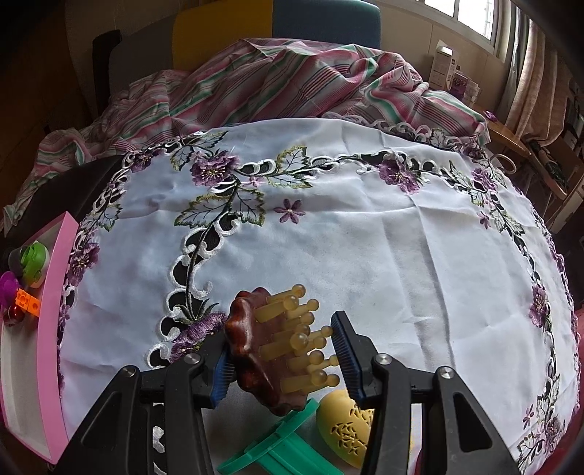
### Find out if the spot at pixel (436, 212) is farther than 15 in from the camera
no

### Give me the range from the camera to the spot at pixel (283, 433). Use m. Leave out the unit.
0.091

